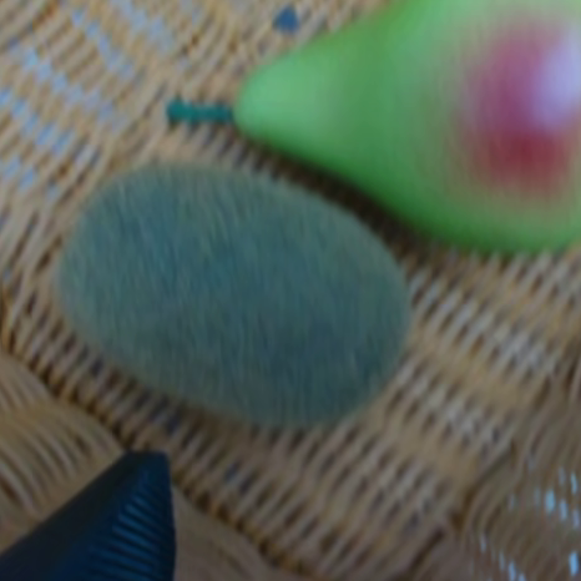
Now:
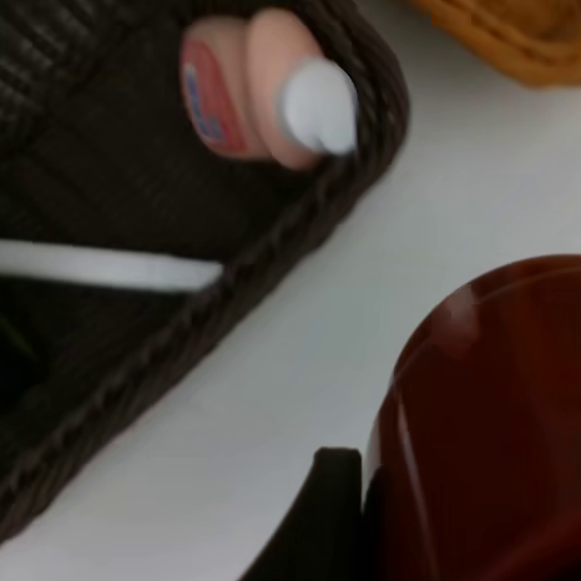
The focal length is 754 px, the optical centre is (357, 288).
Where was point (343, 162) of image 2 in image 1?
out of view
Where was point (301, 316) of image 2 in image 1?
out of view
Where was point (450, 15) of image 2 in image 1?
out of view
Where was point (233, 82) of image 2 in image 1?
out of view
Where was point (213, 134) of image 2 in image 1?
out of view
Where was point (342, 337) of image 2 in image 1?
out of view
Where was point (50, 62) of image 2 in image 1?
out of view
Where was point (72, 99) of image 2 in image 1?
out of view
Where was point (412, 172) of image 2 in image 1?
out of view
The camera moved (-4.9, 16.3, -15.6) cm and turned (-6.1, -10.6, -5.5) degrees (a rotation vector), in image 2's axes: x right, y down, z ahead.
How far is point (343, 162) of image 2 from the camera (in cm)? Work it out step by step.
Same point in image 1: out of view, so can't triangulate
Depth: about 24.2 cm
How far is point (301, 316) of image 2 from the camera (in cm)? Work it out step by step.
Same point in image 1: out of view, so can't triangulate
Depth: about 34.4 cm
